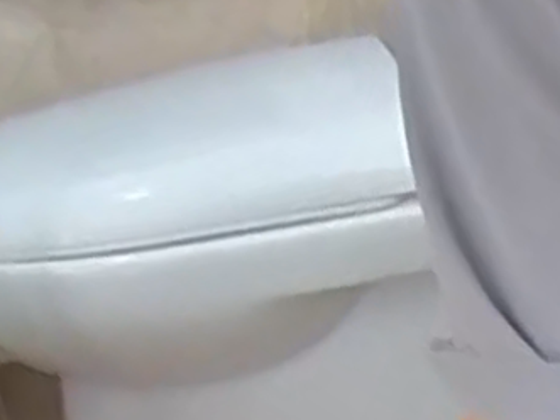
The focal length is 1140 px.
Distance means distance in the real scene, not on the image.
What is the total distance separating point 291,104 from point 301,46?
7.6 cm

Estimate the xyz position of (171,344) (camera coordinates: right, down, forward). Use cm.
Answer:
(-8.2, 10.2, 87.8)

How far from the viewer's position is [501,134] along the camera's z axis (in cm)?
23.8

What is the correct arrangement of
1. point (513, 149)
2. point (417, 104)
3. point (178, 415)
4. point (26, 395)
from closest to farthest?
point (513, 149) → point (417, 104) → point (178, 415) → point (26, 395)

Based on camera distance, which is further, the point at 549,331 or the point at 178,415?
the point at 178,415

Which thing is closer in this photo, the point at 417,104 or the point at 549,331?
the point at 549,331

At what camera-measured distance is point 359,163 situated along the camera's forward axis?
106.5 centimetres

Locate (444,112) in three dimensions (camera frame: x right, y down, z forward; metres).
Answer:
(0.037, -0.022, 0.256)

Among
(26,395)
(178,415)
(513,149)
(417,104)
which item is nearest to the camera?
(513,149)

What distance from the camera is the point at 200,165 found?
957 mm

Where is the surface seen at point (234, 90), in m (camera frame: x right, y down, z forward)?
(-0.040, -0.106, 1.019)

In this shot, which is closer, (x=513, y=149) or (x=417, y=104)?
(x=513, y=149)

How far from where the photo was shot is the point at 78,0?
1075mm

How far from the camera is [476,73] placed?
0.789ft

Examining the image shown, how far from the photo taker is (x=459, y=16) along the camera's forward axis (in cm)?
23.9

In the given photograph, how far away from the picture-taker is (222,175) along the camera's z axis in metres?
0.969

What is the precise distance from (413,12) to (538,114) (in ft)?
0.141

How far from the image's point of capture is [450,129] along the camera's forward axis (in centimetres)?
25.5

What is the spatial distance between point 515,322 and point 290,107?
0.817 m

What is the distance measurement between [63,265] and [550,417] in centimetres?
61.0

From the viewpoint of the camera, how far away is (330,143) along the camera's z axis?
106.0 centimetres

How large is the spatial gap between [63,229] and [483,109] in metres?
0.613

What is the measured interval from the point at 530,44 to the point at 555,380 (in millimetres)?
70
